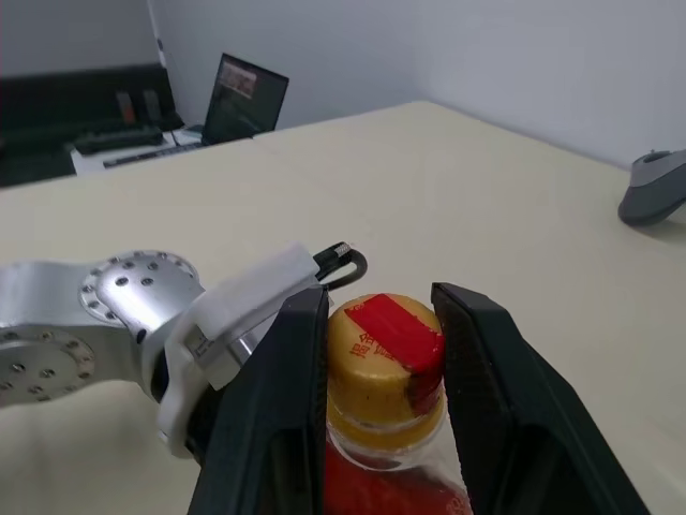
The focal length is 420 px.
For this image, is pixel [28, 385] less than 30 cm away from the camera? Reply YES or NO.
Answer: YES.
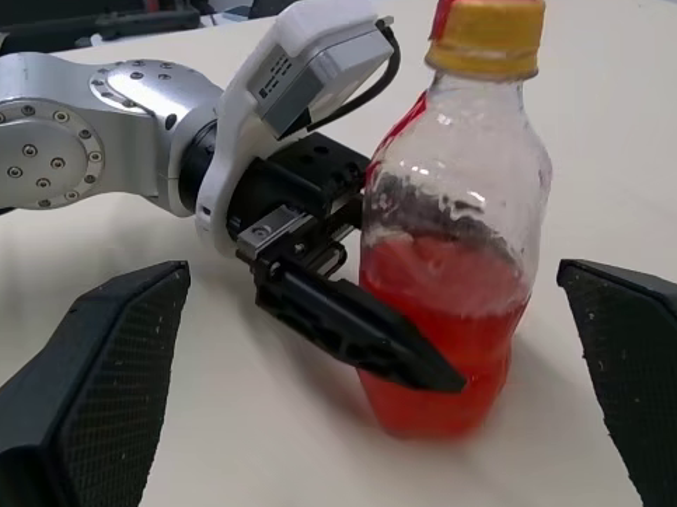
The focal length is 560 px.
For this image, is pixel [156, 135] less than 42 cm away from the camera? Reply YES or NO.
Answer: YES.
